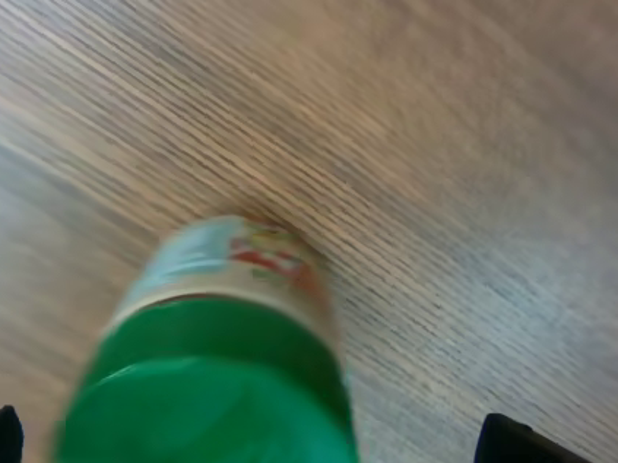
### The gripper tips — how far from the green-lidded jar near (209, 443)? (Unit: cm) Round it.
1 cm.

